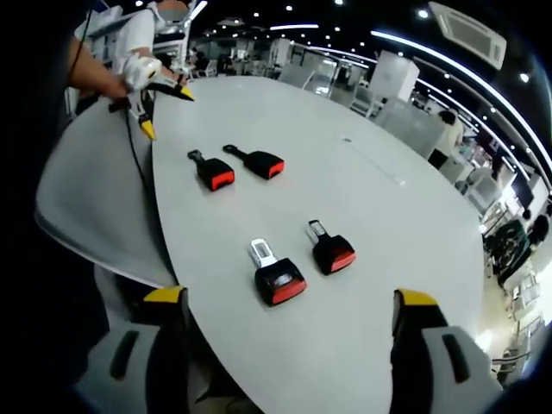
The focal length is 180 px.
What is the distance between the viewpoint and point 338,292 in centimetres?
22.1

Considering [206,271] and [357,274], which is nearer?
[206,271]

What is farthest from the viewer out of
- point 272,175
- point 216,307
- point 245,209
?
point 272,175

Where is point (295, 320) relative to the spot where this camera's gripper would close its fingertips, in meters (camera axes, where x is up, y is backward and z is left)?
(-0.067, -0.062, -0.011)

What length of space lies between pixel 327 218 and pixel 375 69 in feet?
16.108

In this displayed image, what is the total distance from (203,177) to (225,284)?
0.193 m

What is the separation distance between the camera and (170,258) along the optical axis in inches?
8.00

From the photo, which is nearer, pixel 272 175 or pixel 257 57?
pixel 272 175

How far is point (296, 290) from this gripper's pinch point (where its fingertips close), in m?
0.077

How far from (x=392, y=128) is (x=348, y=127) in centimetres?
44.8

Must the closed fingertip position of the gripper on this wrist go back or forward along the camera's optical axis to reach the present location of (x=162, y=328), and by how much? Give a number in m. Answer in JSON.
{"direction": "back", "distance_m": 0.064}

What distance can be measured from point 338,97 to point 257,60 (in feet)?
7.700

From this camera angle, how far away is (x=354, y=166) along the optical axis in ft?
1.556

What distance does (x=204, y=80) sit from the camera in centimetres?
116.0

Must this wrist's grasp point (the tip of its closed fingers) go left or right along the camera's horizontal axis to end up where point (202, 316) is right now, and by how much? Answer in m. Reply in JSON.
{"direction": "left", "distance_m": 0.095}

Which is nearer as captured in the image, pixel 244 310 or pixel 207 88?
pixel 244 310

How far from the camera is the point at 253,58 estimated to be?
348.7 centimetres

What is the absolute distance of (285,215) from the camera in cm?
29.7

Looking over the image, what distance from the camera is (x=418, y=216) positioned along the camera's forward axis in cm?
38.8

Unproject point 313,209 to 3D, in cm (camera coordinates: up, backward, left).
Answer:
(0.3, -32.1, -5.5)

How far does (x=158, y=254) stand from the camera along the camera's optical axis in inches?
8.11

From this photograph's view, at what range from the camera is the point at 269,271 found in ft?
0.657

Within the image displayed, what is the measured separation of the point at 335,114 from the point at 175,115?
799 mm

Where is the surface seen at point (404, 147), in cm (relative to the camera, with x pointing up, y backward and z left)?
(35.7, -81.9, -68.7)

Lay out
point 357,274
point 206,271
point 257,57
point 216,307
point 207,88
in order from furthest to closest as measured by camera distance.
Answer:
point 257,57 > point 207,88 > point 357,274 > point 206,271 > point 216,307

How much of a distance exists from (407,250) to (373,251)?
9.8cm

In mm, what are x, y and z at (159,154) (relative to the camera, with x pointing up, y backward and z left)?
(134, -346, 293)
